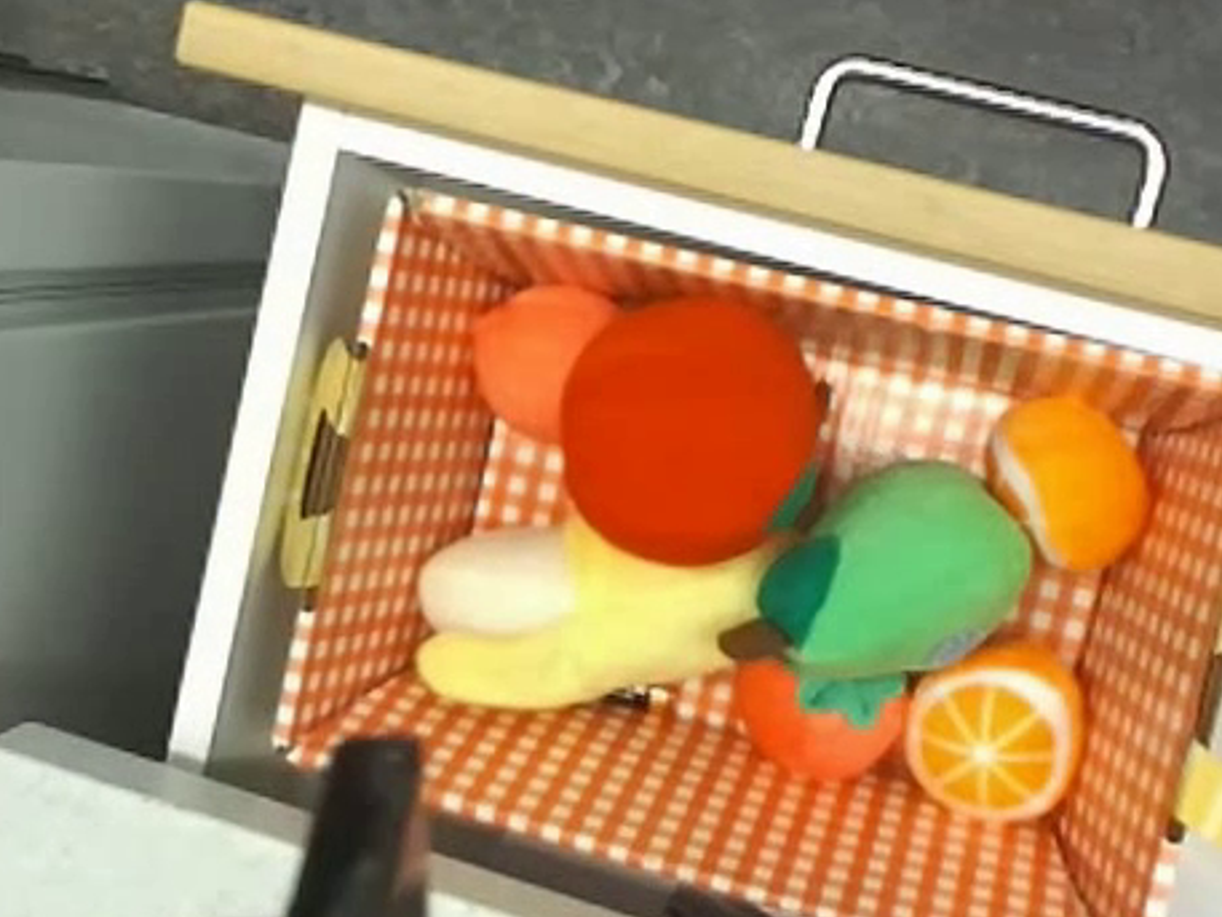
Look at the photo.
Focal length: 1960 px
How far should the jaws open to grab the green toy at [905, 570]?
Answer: Close to 78 millimeters.
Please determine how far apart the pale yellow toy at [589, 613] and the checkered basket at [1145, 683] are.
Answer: Close to 172 millimeters.
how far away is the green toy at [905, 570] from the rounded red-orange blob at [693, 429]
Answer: About 79 millimeters.
